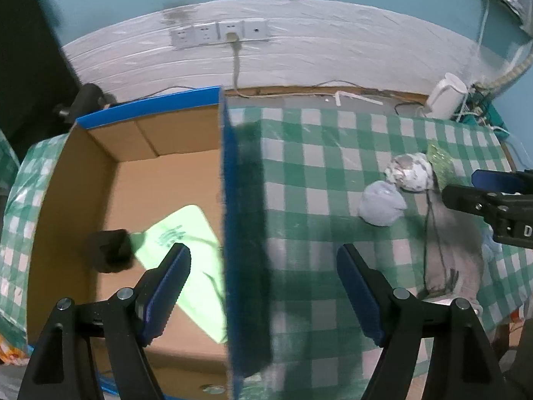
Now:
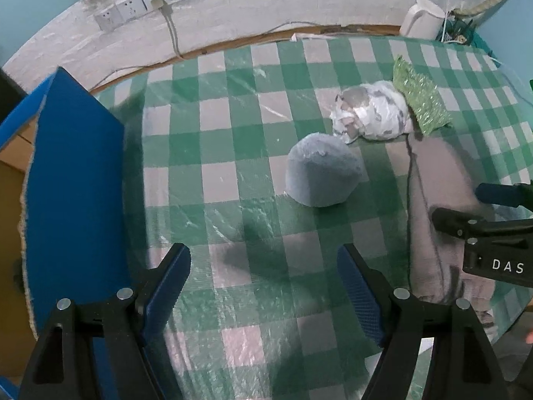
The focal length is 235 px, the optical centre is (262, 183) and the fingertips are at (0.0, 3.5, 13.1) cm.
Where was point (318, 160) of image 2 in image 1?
[385, 196]
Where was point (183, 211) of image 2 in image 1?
[293, 216]
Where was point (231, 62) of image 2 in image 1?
[324, 120]
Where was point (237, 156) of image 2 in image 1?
[328, 187]
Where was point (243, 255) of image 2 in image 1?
[331, 251]
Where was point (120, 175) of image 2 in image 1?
[235, 183]
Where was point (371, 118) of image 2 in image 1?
[411, 177]
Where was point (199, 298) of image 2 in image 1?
[300, 276]
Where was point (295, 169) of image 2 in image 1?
[368, 200]
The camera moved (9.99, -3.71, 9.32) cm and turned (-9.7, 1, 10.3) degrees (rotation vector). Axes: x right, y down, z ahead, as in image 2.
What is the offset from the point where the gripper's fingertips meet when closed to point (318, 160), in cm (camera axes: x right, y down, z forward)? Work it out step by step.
Same point in image 1: (385, 196)
Lens distortion: too large to triangulate
Estimated depth ≈ 16.1 cm
Right of the camera ≈ 4.0 cm
Down from the camera ≈ -1.6 cm
Offset = (right, down, depth) - fingertips = (4.0, -1.6, 16.1) - (0.0, 3.5, 13.1) = (4.0, -5.1, 3.0) cm
Between the fingers? no
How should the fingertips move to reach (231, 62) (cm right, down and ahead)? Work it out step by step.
Same point in image 1: (324, 120)
Lens distortion: too large to triangulate
Estimated depth ≈ 22.8 cm
Right of the camera ≈ -3.3 cm
Down from the camera ≈ -13.0 cm
Offset = (right, down, depth) - fingertips = (-3.3, -13.0, 22.8) - (0.0, 3.5, 13.1) = (-3.3, -16.5, 9.7) cm
Between the fingers? no
